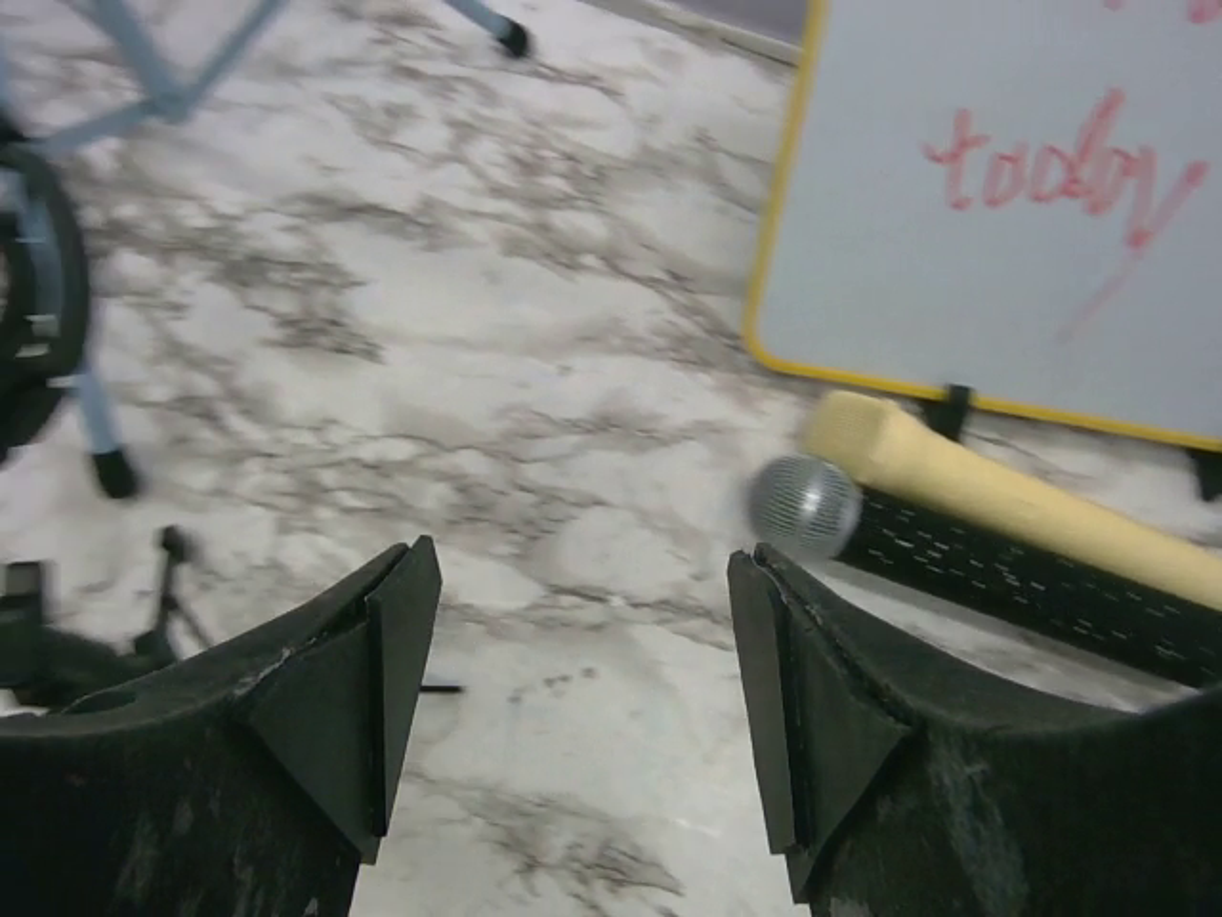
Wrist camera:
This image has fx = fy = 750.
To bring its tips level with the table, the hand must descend 22.3 cm.
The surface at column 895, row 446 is 4.6 cm above the table.
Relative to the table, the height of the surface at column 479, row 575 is 0.0 cm.
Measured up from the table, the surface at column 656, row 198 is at 0.0 cm.
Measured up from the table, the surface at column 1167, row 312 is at 7.5 cm.
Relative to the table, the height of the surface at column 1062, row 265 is 8.6 cm.
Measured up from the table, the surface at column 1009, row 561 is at 3.5 cm.
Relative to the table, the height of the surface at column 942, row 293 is 6.6 cm.
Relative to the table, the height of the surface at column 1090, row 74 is 14.9 cm.
